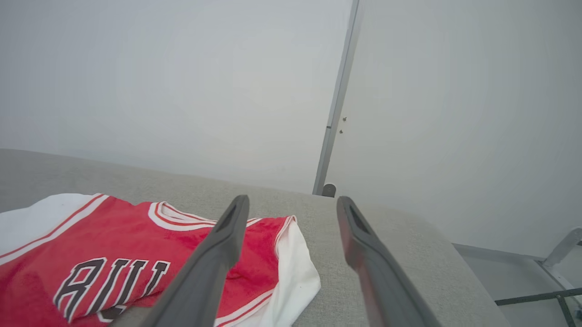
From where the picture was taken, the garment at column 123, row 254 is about 0.219 m away.
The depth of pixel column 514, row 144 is 0.633 m.
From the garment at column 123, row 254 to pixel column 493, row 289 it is 1.127 m.
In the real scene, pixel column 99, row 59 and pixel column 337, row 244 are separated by 0.737 m, point to point.
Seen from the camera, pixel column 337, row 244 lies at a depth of 0.339 m.
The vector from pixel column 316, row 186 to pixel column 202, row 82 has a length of 0.446 m.
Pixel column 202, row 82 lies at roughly 0.579 m from the camera.
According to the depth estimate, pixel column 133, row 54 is 0.558 m from the camera.
